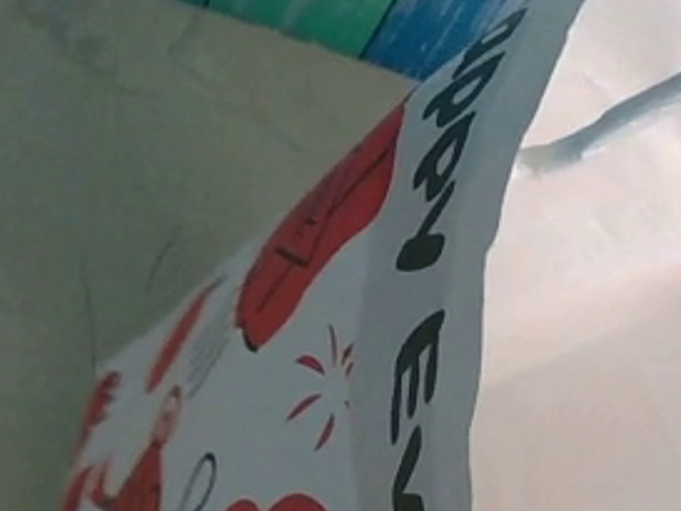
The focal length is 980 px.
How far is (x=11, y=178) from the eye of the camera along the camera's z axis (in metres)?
0.450

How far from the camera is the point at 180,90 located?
0.514 meters

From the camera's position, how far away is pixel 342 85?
564 millimetres

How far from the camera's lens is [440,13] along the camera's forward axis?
0.576 metres

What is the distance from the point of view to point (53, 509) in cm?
38.0

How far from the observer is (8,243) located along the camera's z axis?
433mm

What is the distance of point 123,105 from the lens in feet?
1.623
